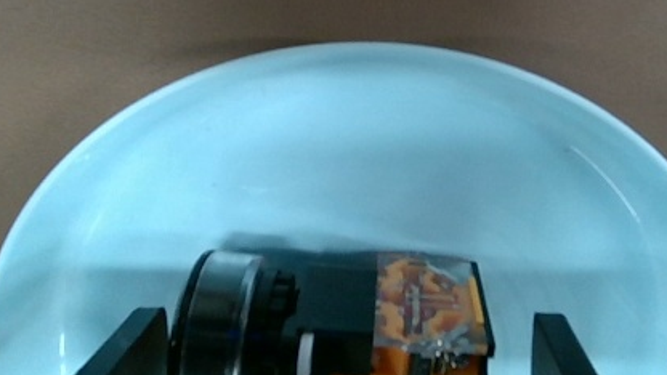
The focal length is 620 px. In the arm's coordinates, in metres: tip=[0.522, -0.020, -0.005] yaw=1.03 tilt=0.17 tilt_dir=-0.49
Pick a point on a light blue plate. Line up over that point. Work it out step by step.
Light blue plate: pixel (340, 146)
Spot straight below the gripper: (355, 327)
Offset right in the picture ~ -0.002 m
Offset up in the picture ~ 0.052 m
Picture right, in the arm's axes = (cos(yaw), sin(yaw)) = (cos(1.03), sin(1.03)) = (0.515, 0.857)
Picture up, in the arm's axes = (-sin(yaw), cos(yaw)) = (-0.857, 0.515)
Move = offset right * picture right + offset up * picture up = -0.002 * (0.515, 0.857) + 0.052 * (-0.857, 0.515) = (-0.046, 0.025) m
New position = tip + move = (0.522, -0.020) + (-0.046, 0.025) = (0.476, 0.005) m
Length of the move = sqrt((-0.046)**2 + 0.025**2) = 0.052 m
Already lined up (within 0.02 m)? 0.052 >= 0.02, so no
